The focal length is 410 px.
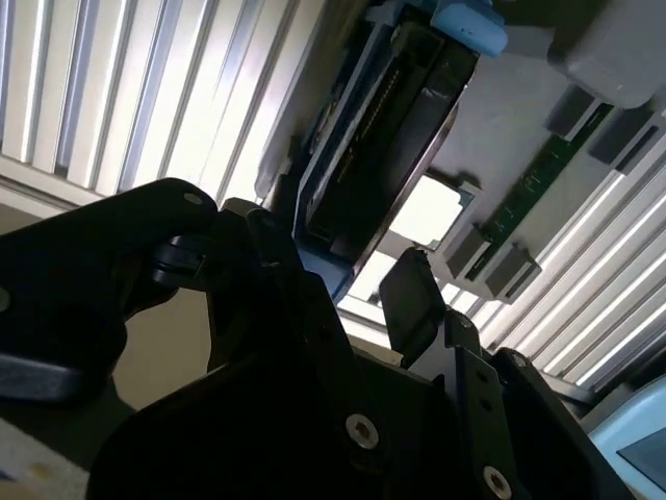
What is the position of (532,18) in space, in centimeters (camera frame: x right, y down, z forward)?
(7.1, -8.1, 14.3)

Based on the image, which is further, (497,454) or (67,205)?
(67,205)

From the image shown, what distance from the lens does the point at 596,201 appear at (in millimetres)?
281

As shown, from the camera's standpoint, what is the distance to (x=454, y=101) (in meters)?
0.102

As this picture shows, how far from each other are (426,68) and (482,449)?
0.269 ft

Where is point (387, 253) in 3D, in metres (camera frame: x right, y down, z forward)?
(0.040, 0.004, 0.295)

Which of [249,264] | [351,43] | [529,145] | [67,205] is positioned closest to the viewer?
[249,264]

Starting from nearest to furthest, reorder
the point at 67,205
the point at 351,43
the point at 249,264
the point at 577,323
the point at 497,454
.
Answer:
the point at 497,454 → the point at 249,264 → the point at 351,43 → the point at 67,205 → the point at 577,323

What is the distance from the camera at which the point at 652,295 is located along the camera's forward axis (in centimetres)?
32.4

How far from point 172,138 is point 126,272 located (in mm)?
203

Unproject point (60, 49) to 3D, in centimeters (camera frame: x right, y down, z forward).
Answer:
(-15.6, -11.4, 23.5)

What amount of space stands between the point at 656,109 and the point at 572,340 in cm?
19.3

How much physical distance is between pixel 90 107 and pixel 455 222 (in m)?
0.243

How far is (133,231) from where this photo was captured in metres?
0.085

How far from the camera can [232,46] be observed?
23.4 centimetres

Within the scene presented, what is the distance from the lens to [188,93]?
24.7cm

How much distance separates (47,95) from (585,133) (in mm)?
319

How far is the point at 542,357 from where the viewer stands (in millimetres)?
359

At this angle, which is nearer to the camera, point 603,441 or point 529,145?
point 529,145

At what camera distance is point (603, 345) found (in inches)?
13.87

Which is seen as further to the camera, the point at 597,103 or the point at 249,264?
the point at 597,103

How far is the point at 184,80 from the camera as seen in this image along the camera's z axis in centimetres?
24.3

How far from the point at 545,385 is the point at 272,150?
203mm
